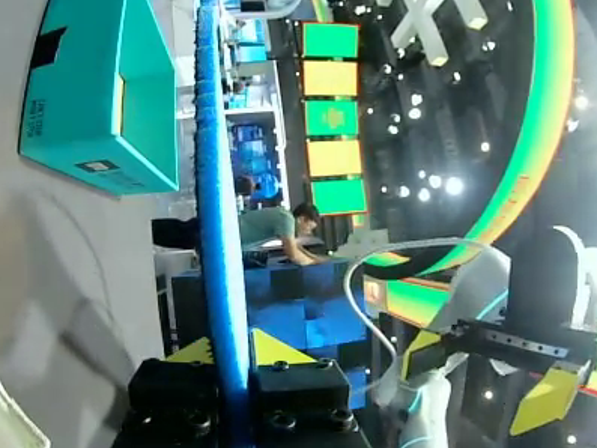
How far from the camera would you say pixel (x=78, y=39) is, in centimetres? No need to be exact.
about 29cm

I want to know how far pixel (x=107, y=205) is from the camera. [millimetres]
about 565mm

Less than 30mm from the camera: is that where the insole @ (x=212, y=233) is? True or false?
false

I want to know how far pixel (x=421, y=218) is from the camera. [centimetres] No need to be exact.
about 609cm

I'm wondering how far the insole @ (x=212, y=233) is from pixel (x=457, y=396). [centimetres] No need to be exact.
about 682cm

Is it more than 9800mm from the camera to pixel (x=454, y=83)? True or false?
false

